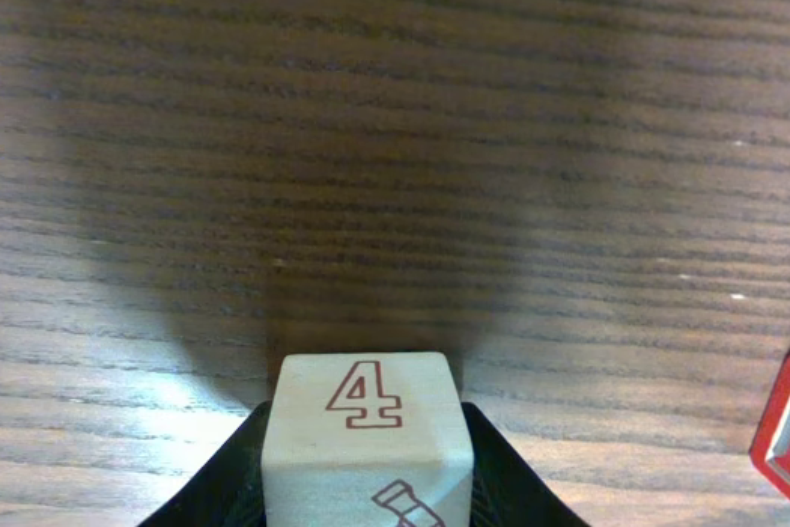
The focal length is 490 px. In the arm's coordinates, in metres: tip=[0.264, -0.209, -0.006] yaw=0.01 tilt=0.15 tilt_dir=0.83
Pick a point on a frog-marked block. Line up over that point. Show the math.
Frog-marked block: pixel (367, 449)
Spot straight below the gripper: (359, 407)
Gap right in the image: about -0.001 m
Gap up in the image: about 0.014 m, after correcting for the viewing angle (in raw pixels, the point is below the landing spot)
Image right, in the arm's axes = (cos(yaw), sin(yaw)) = (cos(0.01), sin(0.01)) = (1.000, 0.010)
Image up, in the arm's axes = (-sin(yaw), cos(yaw)) = (-0.010, 1.000)
Move = gap right * image right + gap up * image up = -0.001 * (1.000, 0.010) + 0.014 * (-0.010, 1.000) = (-0.001, 0.014) m
Goal = tip + move = (0.264, -0.209) + (-0.001, 0.014) = (0.263, -0.195) m
Length of the move = sqrt((-0.001)^2 + 0.014^2) = 0.014 m
Lined up before moving (within 0.02 m)? 0.014 < 0.02, so yes
